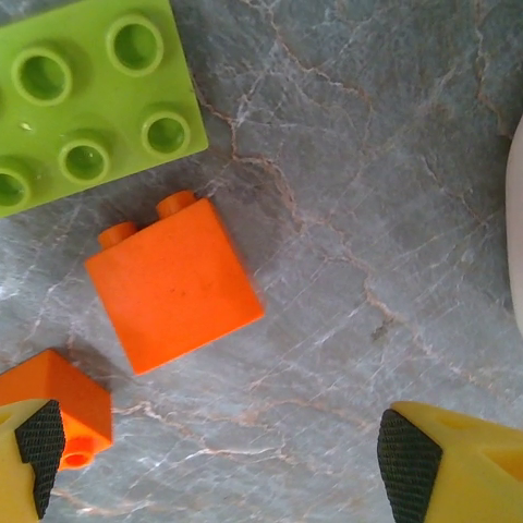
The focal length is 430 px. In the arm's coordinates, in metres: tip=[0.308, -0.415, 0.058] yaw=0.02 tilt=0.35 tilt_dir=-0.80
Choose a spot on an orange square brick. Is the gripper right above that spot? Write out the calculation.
Orange square brick: pixel (173, 280)
Going straight down, the gripper lands at: (185, 292)
Gap right in the image ≈ -0.005 m
Gap up in the image ≈ 0.024 m
Image right, in the arm's axes = (cos(yaw), sin(yaw)) = (cos(0.02), sin(0.02)) = (1.000, 0.020)
Image up, in the arm's axes = (-sin(yaw), cos(yaw)) = (-0.020, 1.000)
Move = gap right × image right + gap up × image up = -0.005 × (1.000, 0.020) + 0.024 × (-0.020, 1.000) = (-0.005, 0.024) m
Goal = tip + move = (0.308, -0.415) + (-0.005, 0.024) = (0.303, -0.391) m
Length of the move = √((-0.005)² + 0.024²) = 0.025 m
Lined up (within 0.02 m)? 0.025 ≥ 0.02, so no
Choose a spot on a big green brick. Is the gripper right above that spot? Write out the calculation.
Big green brick: pixel (35, 109)
Going straight down, the gripper lands at: (185, 292)
Gap right in the image ≈ -0.025 m
Gap up in the image ≈ 0.060 m
Image right, in the arm's axes = (cos(yaw), sin(yaw)) = (cos(0.02), sin(0.02)) = (1.000, 0.020)
Image up, in the arm's axes = (-sin(yaw), cos(yaw)) = (-0.020, 1.000)
Move = gap right × image right + gap up × image up = -0.025 × (1.000, 0.020) + 0.060 × (-0.020, 1.000) = (-0.026, 0.059) m
Goal = tip + move = (0.308, -0.415) + (-0.026, 0.059) = (0.282, -0.356) m
Length of the move = √((-0.026)² + 0.059²) = 0.064 m
Lined up (within 0.02 m)? 0.064 ≥ 0.02, so no
